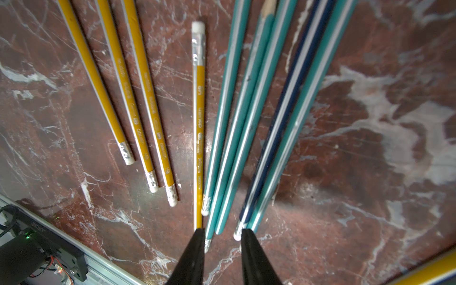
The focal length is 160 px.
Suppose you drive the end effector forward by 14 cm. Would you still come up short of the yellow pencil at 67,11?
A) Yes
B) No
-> B)
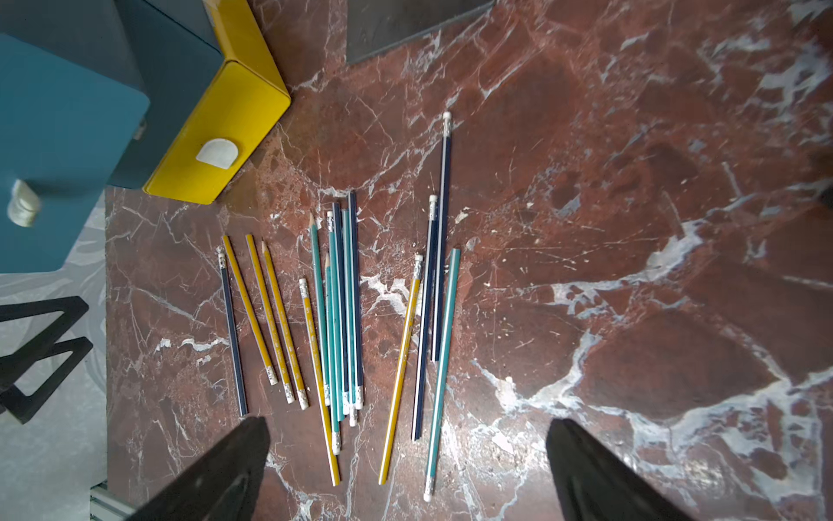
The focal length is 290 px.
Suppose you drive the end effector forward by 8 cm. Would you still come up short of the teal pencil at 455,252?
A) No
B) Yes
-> B)
